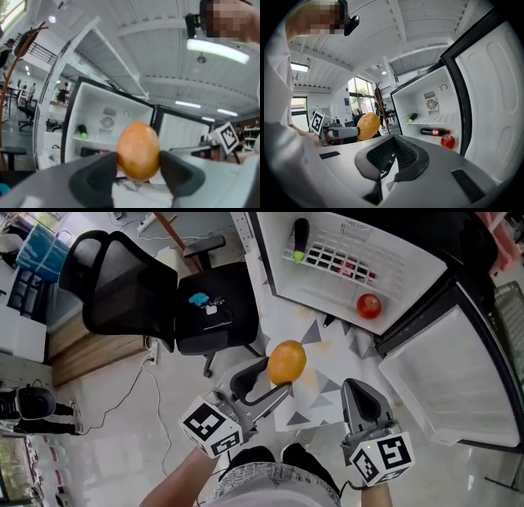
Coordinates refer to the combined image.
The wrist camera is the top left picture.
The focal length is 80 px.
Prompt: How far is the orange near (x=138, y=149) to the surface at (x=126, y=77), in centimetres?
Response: 144.6 cm

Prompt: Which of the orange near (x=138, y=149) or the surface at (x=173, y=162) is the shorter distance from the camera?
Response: the surface at (x=173, y=162)

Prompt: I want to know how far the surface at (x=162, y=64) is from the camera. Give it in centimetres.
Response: 213.9 cm

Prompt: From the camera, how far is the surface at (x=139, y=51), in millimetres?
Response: 1954 mm

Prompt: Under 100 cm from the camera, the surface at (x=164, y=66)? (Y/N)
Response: N

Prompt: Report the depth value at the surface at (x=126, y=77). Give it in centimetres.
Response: 142.6 cm

